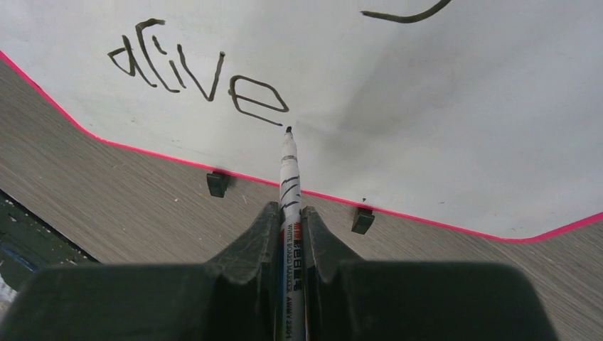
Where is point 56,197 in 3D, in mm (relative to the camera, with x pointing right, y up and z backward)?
(-281, -27, -354)

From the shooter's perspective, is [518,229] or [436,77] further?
[518,229]

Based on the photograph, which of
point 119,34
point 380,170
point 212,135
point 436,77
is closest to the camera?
point 436,77

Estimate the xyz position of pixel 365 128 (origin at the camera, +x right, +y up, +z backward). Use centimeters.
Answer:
(3.9, 2.6, -17.8)

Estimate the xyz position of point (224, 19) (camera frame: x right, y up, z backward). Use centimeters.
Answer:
(-3.3, 7.0, -13.8)

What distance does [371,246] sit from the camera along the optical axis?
310mm

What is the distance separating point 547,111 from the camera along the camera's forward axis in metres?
0.132

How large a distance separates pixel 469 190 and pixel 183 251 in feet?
0.957

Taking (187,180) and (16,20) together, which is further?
(187,180)

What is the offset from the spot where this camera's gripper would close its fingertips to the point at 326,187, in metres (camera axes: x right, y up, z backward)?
(0.027, 0.006, -0.116)

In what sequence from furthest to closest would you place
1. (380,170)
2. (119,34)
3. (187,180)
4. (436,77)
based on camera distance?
(187,180) → (380,170) → (119,34) → (436,77)

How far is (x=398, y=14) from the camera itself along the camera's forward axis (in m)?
0.112

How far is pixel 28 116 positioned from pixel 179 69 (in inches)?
11.07

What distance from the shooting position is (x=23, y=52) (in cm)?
20.6

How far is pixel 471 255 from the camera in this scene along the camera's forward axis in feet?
0.972

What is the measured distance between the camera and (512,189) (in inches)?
7.49

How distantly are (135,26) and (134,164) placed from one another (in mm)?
207

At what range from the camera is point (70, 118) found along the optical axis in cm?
27.5

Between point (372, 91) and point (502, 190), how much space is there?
0.116m

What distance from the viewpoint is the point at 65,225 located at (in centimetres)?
36.1

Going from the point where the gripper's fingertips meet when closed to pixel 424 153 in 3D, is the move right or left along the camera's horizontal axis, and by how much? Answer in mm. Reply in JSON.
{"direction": "right", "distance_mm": 79}

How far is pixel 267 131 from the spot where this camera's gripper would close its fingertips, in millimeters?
78

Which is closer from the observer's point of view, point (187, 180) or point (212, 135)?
point (212, 135)

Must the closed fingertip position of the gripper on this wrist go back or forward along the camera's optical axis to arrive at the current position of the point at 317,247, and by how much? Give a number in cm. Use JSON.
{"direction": "back", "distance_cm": 5.8}

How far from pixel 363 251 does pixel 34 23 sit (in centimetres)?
30.8

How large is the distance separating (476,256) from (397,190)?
134 mm

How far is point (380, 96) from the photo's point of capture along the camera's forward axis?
5.96 inches
